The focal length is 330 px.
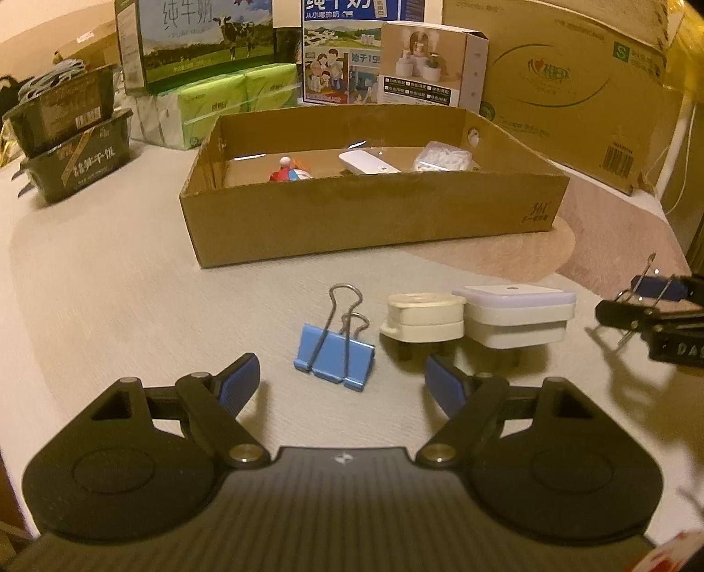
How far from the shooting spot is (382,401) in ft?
0.54

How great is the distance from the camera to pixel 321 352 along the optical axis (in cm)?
17.2

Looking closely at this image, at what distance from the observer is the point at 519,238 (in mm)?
275

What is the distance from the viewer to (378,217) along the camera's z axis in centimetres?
23.4

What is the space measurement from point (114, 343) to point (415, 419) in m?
0.20

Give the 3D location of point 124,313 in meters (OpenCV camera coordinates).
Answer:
(-0.158, 0.025, 0.198)

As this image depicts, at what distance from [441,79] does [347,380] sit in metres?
0.41

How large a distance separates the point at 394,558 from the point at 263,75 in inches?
23.39

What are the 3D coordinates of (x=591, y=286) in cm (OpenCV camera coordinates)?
(22.1, 0.6, 23.2)

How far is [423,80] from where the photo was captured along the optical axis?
15.37 inches

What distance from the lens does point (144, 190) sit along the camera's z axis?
1.097 ft

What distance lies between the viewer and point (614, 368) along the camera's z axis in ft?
0.56

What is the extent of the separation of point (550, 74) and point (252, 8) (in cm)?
51.6

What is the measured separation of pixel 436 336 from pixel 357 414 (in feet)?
0.18

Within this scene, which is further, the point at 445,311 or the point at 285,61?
the point at 285,61

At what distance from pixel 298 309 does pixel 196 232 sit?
0.292 ft

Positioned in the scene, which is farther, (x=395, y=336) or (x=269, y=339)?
(x=269, y=339)

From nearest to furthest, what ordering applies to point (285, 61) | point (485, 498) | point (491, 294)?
point (485, 498) → point (491, 294) → point (285, 61)

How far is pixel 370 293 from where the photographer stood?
0.22 meters

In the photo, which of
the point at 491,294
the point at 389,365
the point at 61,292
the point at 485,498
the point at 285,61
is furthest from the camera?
the point at 285,61

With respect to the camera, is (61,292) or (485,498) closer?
(485,498)

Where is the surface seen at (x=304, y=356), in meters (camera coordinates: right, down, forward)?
(-0.022, 0.042, 0.174)

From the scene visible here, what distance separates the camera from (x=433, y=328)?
0.16m
